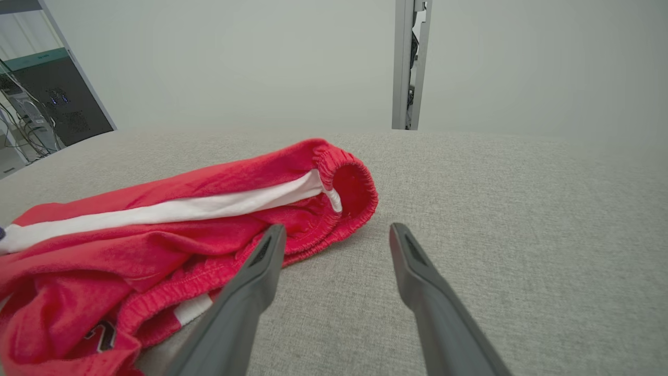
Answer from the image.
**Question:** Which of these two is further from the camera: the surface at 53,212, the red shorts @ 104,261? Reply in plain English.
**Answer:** Between the red shorts @ 104,261 and the surface at 53,212, the one that lies farther from the camera is the surface at 53,212.

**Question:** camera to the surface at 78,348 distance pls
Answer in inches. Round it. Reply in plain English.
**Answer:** From the viewpoint of this photo, the surface at 78,348 is 5 in away.

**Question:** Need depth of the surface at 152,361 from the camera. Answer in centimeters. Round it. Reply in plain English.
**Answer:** The depth of the surface at 152,361 is 14 cm.

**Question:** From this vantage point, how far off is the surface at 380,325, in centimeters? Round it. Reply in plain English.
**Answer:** Along the camera's viewing axis, the surface at 380,325 is 14 cm out.

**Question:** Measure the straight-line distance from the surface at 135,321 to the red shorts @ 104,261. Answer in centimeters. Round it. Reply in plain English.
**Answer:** Measured in 3D, the distance from the surface at 135,321 to the red shorts @ 104,261 is 3 cm.

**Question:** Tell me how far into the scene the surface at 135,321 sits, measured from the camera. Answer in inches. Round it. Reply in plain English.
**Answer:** The range from the camera to the surface at 135,321 is 5 in.

